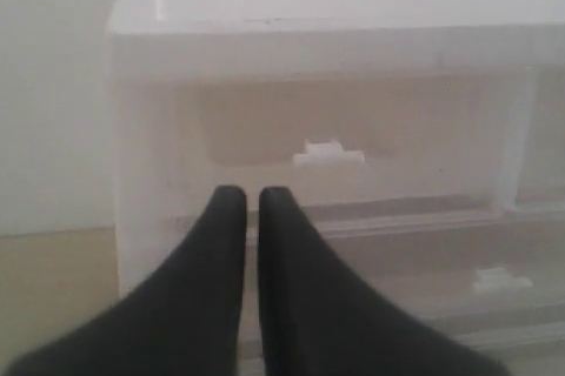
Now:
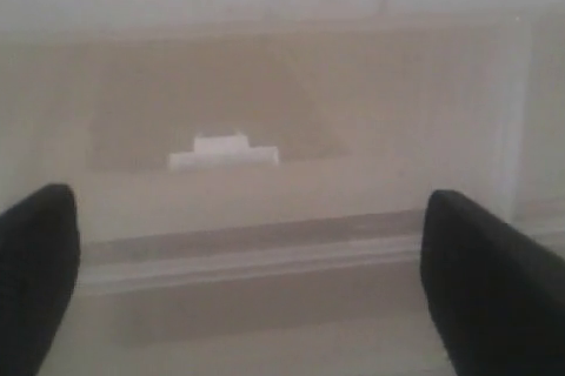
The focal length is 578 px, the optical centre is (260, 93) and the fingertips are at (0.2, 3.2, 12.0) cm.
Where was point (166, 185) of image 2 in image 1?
[290, 175]
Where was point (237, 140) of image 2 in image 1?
[334, 145]
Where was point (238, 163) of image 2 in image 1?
[338, 162]
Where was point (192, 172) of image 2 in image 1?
[308, 167]
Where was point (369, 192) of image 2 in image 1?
[417, 182]
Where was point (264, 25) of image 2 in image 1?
[362, 72]
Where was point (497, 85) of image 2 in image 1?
[506, 110]
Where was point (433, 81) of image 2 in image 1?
[463, 107]
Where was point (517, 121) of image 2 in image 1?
[520, 136]
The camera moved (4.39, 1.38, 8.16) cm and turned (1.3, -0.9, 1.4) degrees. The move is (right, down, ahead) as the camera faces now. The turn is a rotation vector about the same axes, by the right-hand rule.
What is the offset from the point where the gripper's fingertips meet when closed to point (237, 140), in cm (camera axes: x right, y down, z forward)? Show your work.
In image 1: (334, 145)
Lens distortion: small
With the camera's turn undone = (334, 145) rotated by (-1.3, 0.9, -1.4) degrees = (345, 156)
Shift in x = 345 − 237 = 108 px
Pixels from centre = 345 − 260 = 85 px
Depth = (focal length × move right − pixels from centre × move ahead) ÷ shift = (578 × 4.39 − 85 × 8.16) ÷ 108 = (2537.42 − 693.6) ÷ 108 = 1843.82 ÷ 108 = 17.1 cm
Right of the camera = (x − centre x) × depth ÷ focal length = (237 − 260) × 17.1 ÷ 578 = -0.7 cm
Down from the camera = (y − centre y) × depth ÷ focal length = (140 − 93) × 17.1 ÷ 578 = 1.4 cm
From the fingertips = (right, down, depth) − fingertips = (-0.7, 1.4, 17.1) − (0.2, 3.2, 12.0) = (-0.9, -1.8, 5.1) cm
Between the fingers? no
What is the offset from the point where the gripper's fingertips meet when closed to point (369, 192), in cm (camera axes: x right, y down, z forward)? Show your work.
In image 1: (417, 182)
Lens distortion: small
With the camera's turn undone = (417, 182) rotated by (-1.3, 0.9, -1.4) degrees = (430, 192)
Shift in x = 430 − 369 = 61 px
Pixels from centre = 430 − 260 = 170 px
Depth = (focal length × move right − pixels from centre × move ahead) ÷ shift = (578 × 4.39 − 170 × 8.16) ÷ 61 = (2537.42 − 1387.2) ÷ 61 = 1150.22 ÷ 61 = 18.9 cm
Right of the camera = (x − centre x) × depth ÷ focal length = (369 − 260) × 18.9 ÷ 578 = 3.6 cm
Down from the camera = (y − centre y) × depth ÷ focal length = (192 − 93) × 18.9 ÷ 578 = 3.2 cm
From the fingertips = (right, down, depth) − fingertips = (3.6, 3.2, 18.9) − (0.2, 3.2, 12.0) = (3.4, 0.0, 6.9) cm
Between the fingers? no
